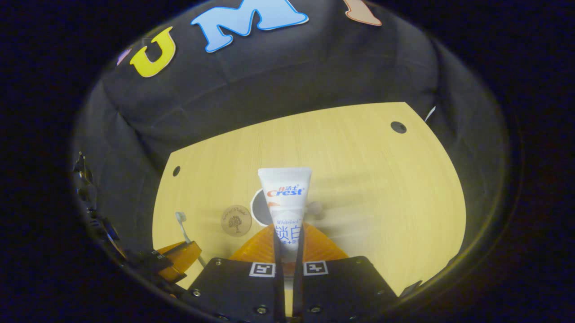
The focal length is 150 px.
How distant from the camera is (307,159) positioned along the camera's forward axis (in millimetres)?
384

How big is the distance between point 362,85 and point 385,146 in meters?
0.269

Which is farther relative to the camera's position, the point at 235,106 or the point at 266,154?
the point at 235,106

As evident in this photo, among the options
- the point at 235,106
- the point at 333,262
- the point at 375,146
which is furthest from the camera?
the point at 235,106

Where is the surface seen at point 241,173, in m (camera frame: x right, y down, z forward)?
(-0.139, 0.028, 0.410)

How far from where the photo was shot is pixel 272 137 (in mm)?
462

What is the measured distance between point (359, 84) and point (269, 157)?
43.2 centimetres

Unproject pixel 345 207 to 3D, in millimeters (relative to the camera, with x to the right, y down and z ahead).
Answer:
(128, 108, 291)

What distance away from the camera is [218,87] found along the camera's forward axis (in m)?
0.403

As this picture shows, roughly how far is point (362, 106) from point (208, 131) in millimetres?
677

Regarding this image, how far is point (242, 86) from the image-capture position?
16.33 inches

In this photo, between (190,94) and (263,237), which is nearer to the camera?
(263,237)

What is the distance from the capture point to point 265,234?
117 mm

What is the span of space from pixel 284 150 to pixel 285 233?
327mm

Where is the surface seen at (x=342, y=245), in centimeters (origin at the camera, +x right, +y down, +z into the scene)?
(11.6, 19.2, 24.4)

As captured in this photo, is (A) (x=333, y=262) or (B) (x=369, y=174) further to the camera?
(B) (x=369, y=174)

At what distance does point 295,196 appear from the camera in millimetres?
119

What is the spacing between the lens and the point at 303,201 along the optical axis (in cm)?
12.1

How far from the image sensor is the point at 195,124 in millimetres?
541

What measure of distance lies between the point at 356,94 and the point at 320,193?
0.428 m

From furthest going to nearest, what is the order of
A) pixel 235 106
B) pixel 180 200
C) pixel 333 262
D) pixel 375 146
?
pixel 235 106 → pixel 180 200 → pixel 375 146 → pixel 333 262

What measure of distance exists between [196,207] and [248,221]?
20.1 centimetres

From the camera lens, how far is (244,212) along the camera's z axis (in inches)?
13.14
